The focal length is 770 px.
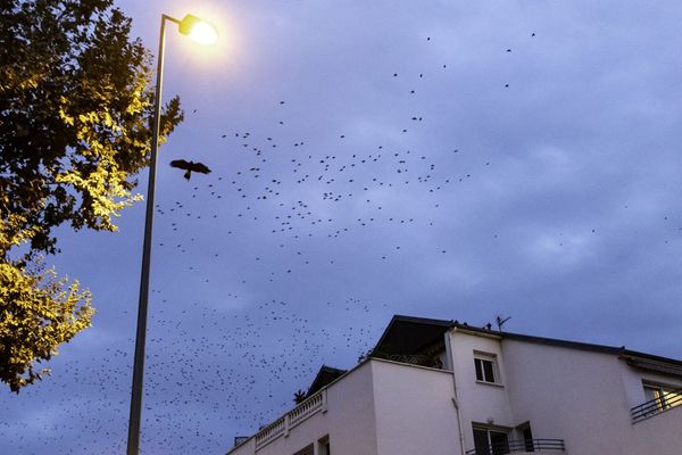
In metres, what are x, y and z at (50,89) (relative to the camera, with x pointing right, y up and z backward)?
(-5.82, 2.77, -15.45)

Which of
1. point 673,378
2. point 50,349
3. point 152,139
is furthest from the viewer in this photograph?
point 673,378

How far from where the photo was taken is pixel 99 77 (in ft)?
53.1

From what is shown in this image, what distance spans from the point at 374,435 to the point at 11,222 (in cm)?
1520

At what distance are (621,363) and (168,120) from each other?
58.2ft

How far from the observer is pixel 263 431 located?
33750mm

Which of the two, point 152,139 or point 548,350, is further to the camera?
point 548,350

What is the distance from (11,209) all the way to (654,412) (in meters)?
20.8

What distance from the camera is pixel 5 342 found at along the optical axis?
1641cm

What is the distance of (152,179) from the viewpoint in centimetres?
1375

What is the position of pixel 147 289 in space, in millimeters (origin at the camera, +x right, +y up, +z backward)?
(-3160, -1010, -12562)

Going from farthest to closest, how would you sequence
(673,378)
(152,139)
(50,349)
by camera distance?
(673,378) > (50,349) > (152,139)

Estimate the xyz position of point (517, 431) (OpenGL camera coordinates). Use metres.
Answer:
(6.89, -7.96, -30.05)

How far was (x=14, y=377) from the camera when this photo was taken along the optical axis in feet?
55.6

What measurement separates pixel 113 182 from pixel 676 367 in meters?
20.9

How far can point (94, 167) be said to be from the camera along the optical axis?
1684cm

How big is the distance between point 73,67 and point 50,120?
4.24 ft

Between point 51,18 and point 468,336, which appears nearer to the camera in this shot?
point 51,18

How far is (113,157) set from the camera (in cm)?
1700

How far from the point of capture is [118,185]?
17234mm

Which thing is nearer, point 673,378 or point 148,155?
point 148,155

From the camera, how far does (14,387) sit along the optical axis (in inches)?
671

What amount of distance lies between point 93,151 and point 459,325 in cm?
1822
